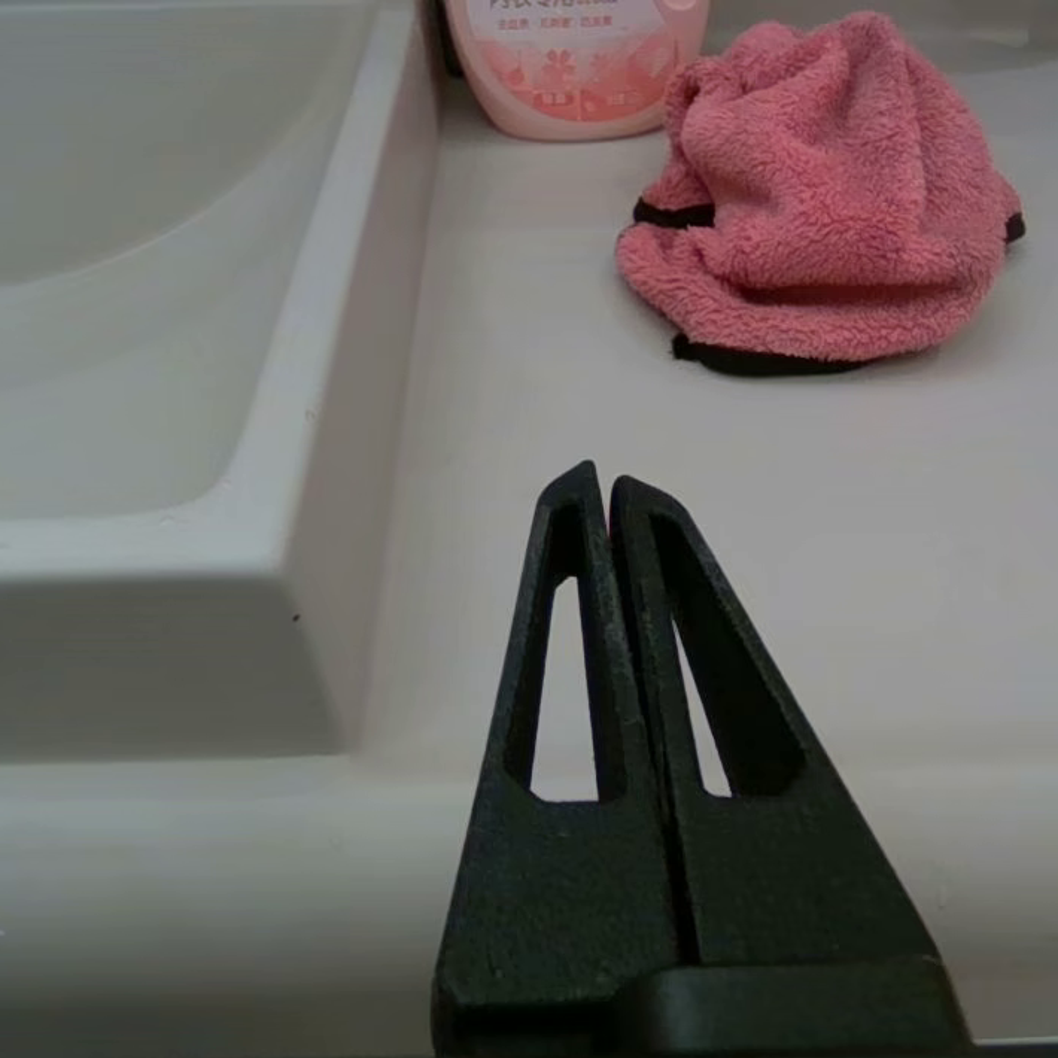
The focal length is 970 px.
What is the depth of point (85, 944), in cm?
18.7
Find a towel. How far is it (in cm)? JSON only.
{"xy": [824, 210], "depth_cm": 28.1}
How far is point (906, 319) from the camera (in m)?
0.29
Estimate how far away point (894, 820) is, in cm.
19.6
